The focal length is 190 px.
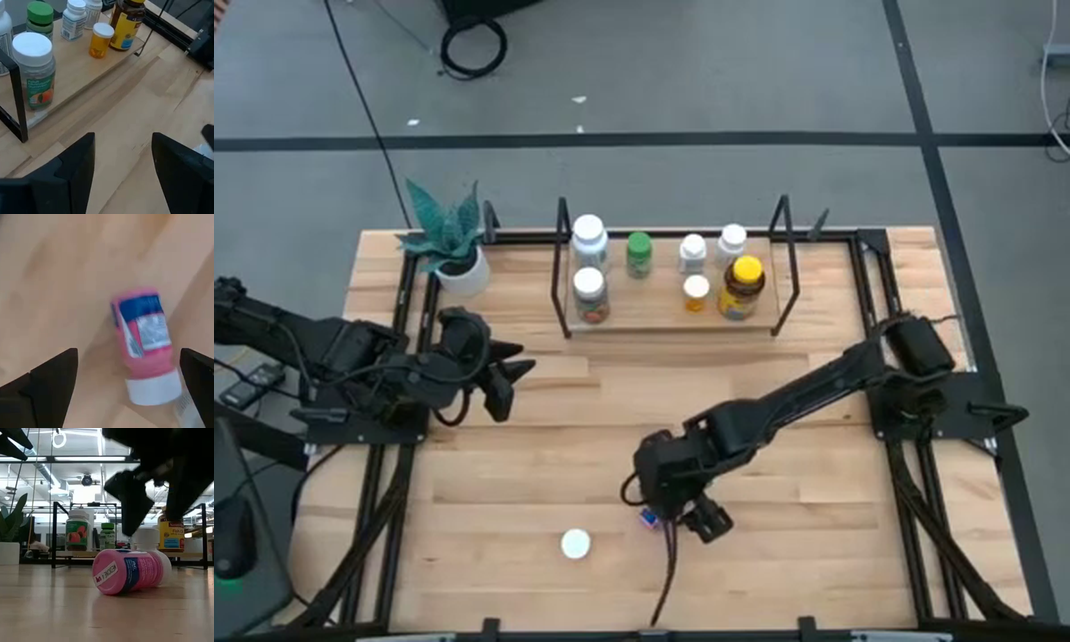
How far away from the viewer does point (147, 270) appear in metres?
0.166

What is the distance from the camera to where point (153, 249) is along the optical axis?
6.56 inches

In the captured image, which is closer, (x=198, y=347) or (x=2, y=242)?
(x=198, y=347)

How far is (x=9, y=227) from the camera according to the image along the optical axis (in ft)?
0.623

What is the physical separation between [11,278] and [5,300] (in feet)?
0.071

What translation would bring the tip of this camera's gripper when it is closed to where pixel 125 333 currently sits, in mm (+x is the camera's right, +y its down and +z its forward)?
(-2, -11, 27)

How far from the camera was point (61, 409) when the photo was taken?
0.270 feet

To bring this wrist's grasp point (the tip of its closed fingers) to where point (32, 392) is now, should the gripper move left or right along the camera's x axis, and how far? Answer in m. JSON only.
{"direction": "left", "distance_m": 0.038}

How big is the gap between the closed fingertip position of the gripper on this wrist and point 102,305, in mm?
71

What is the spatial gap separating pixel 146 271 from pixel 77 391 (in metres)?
0.119

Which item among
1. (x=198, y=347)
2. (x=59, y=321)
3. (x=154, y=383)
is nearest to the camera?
(x=154, y=383)

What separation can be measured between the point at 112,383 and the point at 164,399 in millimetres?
48

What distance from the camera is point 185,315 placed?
15.7 cm

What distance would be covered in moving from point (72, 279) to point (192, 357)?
0.406 ft

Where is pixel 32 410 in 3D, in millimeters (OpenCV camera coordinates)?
(-22, 27, 59)

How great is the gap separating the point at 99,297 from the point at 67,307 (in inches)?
1.21

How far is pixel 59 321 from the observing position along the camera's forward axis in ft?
0.568

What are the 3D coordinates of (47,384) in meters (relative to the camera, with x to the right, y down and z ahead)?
(-0.021, 0.022, 0.068)

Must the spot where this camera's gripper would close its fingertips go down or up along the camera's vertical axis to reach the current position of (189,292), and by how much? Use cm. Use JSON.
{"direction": "up", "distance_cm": 4.3}

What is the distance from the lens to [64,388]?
8.4 cm

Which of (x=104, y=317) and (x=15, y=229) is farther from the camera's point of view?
(x=15, y=229)

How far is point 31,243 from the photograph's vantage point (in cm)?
18.4

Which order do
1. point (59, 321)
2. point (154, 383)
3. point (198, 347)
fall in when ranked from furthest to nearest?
1. point (59, 321)
2. point (198, 347)
3. point (154, 383)

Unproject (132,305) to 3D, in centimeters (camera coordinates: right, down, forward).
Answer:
(1.8, -1.1, 13.4)

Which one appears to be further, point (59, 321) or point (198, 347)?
point (59, 321)

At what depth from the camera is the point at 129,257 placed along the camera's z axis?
16.9 centimetres

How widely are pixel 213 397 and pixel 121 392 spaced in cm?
9.4
